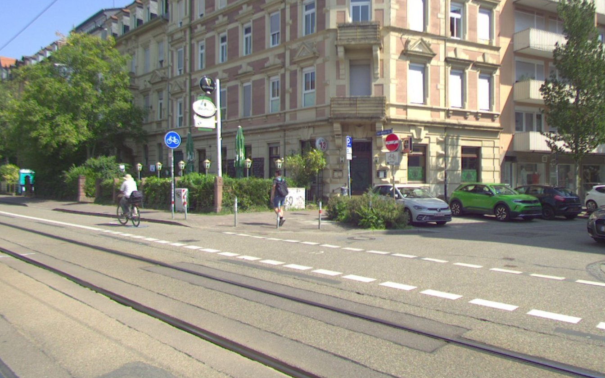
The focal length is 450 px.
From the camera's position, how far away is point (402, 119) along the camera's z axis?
21.4 m

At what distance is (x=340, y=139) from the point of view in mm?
21619

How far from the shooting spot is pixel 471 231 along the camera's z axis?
14705 mm

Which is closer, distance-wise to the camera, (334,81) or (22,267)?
(22,267)

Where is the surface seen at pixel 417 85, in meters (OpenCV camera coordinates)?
(5.84, -5.08, 22.20)

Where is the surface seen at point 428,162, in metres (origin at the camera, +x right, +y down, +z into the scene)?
(6.46, -1.31, 22.41)

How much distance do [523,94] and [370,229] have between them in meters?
15.8

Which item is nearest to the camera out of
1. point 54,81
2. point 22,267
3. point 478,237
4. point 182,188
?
point 22,267

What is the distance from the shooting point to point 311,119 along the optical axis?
23.0 meters

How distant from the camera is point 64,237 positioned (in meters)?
12.8

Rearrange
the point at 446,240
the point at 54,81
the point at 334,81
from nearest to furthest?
the point at 446,240 < the point at 334,81 < the point at 54,81

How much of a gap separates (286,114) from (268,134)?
1.91 metres

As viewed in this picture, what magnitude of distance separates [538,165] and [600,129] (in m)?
7.28

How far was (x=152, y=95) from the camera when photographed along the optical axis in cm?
3612

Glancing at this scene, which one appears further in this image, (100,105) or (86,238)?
(100,105)

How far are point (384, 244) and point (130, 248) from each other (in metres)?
5.93

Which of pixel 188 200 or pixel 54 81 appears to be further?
pixel 54 81

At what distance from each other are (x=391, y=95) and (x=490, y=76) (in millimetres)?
6991

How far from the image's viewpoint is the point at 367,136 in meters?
21.7

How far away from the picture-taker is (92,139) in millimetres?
31739

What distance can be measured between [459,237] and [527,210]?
243 inches

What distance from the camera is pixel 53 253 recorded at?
9825 mm

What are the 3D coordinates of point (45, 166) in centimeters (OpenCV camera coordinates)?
(-1848, -162, 3413)
